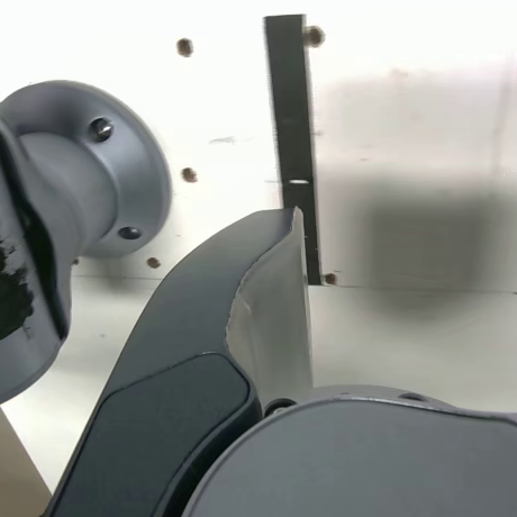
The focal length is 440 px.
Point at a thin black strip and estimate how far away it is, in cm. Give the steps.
Location: (291, 141)
Edge pixels: (277, 152), (313, 149)
Size in pixels = √((313 − 277)² + (152 − 149)²) = 36 px
Physical size ≈ 1.9 cm
Distance from the camera = focal length × physical size ÷ size in pixels = 440 × 1.9 ÷ 36 = 23.2 cm
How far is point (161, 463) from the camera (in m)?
0.060
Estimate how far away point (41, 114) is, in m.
0.221
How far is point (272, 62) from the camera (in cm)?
21.1
